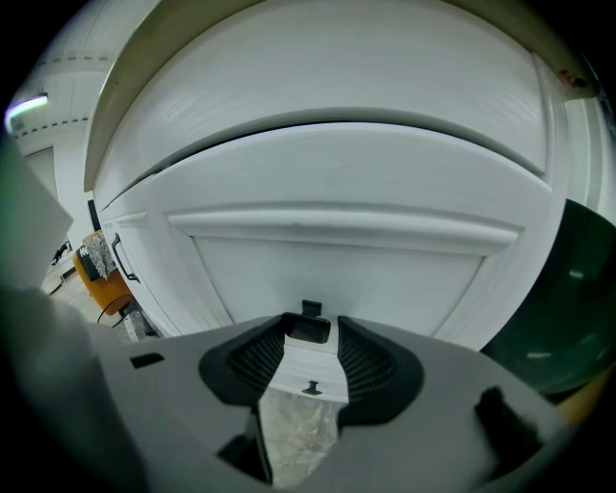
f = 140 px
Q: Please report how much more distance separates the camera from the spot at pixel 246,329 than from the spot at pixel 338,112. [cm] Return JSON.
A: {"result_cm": 2.8}
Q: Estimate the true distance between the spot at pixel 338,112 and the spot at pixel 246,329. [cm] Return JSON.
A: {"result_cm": 12.7}
